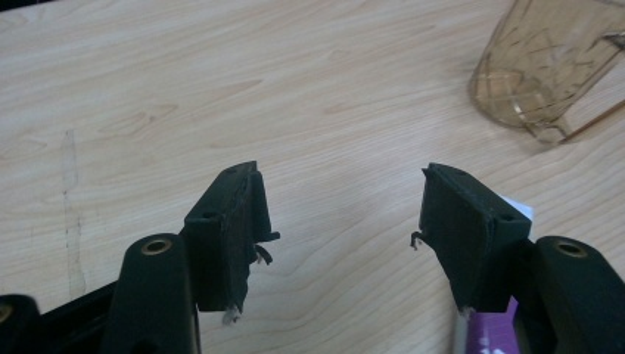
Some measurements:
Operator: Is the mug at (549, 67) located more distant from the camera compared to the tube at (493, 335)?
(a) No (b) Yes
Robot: (b)
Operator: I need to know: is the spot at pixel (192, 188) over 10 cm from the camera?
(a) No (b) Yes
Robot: (b)
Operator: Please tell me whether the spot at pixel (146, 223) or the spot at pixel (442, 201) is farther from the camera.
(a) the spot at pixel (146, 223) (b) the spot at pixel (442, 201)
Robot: (a)
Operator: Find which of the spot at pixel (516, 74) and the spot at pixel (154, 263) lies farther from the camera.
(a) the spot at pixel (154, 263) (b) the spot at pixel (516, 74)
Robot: (b)
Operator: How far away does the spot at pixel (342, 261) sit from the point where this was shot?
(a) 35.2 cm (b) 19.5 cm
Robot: (b)
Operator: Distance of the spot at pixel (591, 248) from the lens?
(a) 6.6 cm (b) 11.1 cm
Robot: (a)
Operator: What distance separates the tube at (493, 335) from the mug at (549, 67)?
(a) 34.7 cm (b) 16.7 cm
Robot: (b)
